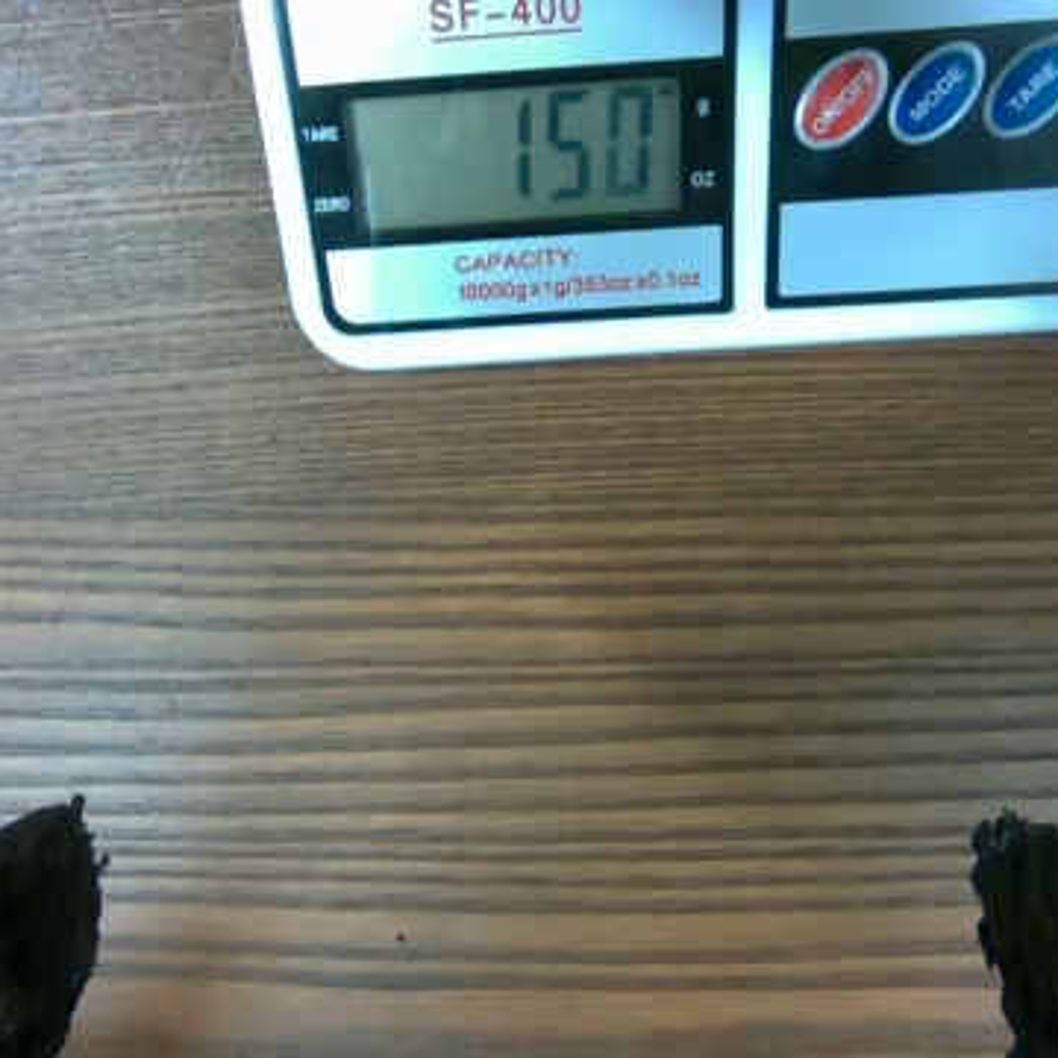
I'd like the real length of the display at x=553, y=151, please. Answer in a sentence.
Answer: That's around 50 millimeters.
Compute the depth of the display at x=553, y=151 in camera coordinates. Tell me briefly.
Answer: About 149 millimeters.
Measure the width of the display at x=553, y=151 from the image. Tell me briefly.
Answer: 19 millimeters wide.
